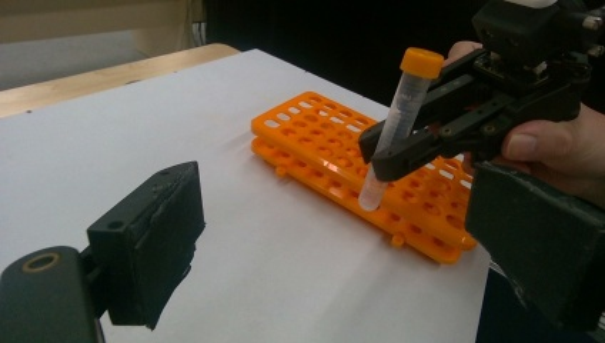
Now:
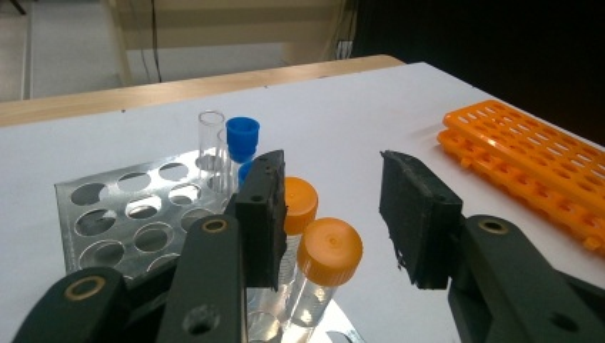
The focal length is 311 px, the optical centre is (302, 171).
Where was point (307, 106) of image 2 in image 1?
[90, 130]
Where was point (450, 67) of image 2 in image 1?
[305, 45]
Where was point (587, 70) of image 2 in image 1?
[412, 40]
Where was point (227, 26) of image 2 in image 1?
[37, 14]
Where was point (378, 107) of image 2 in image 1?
[192, 115]
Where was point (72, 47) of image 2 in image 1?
out of view
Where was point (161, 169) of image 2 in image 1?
out of view
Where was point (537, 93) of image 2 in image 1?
[380, 64]
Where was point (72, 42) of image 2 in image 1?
out of view
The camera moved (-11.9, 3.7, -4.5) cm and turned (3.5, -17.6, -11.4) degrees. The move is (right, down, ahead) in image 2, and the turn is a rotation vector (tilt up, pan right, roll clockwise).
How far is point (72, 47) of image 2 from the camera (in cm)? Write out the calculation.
In image 1: out of view, so can't triangulate
Depth ≈ 209.5 cm
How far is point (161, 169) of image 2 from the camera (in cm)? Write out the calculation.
In image 1: out of view, so can't triangulate
Depth ≈ 19.8 cm
